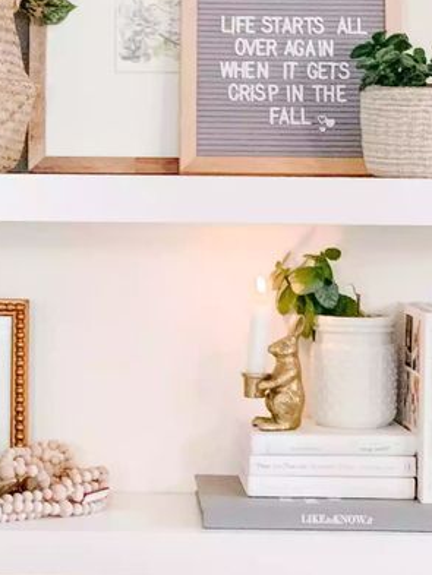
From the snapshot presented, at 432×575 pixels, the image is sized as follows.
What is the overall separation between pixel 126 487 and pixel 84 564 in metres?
0.23

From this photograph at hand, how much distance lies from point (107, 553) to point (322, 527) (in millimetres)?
260

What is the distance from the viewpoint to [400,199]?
5.74 ft

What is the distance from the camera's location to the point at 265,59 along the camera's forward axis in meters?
1.87

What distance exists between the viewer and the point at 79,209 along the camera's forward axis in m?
1.74

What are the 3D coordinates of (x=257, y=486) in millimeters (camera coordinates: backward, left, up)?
(-1830, -49, -241)

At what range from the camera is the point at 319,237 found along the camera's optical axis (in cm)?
199

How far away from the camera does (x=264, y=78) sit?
73.8 inches

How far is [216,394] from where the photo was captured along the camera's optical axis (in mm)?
1993

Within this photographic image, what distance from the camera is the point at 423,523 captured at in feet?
5.93

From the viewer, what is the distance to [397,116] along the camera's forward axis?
1.75 metres

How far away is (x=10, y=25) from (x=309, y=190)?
41cm

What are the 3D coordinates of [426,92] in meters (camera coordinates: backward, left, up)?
(-1.73, -0.24, 0.22)

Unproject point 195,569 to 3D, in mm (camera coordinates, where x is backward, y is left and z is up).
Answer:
(-1787, 25, -335)

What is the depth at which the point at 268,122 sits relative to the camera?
187 centimetres

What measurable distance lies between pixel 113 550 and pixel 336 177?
517 mm

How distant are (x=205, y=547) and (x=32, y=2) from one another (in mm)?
698

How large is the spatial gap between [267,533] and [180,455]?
8.9 inches
